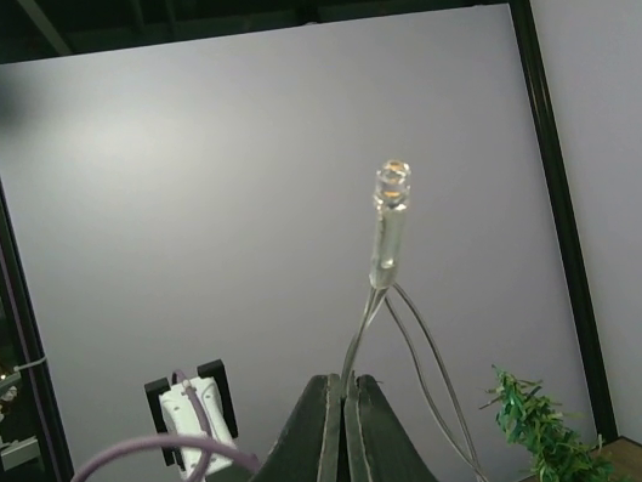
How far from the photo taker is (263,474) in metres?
0.059

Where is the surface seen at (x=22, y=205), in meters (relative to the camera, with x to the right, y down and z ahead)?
(-0.474, -0.056, 0.757)

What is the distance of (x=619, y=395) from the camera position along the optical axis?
974mm

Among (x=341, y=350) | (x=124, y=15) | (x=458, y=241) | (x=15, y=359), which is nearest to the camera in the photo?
(x=15, y=359)

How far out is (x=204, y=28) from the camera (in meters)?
3.404

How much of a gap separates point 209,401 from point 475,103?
0.769 meters

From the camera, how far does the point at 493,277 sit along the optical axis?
0.962 metres

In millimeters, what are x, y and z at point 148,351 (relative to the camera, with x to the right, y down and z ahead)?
(-287, 184, 799)

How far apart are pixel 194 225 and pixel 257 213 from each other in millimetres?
110

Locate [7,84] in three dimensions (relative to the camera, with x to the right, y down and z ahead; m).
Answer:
(-0.498, -0.249, 0.754)

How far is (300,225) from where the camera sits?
2.828 feet

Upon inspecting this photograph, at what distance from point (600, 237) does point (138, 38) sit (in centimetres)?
336.2

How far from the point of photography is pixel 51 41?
296.4 cm

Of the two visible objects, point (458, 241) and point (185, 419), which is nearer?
point (185, 419)

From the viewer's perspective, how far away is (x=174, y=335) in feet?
2.654

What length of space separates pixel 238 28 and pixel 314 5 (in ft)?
1.939

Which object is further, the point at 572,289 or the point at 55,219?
the point at 572,289

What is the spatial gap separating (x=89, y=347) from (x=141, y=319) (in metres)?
0.091

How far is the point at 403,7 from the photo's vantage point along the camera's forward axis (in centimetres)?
350.6

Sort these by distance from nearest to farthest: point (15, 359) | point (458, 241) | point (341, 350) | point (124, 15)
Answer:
point (15, 359), point (341, 350), point (458, 241), point (124, 15)

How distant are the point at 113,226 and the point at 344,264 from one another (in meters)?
0.402

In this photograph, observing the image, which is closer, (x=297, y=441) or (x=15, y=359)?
(x=297, y=441)

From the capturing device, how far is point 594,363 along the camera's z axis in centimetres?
99.8
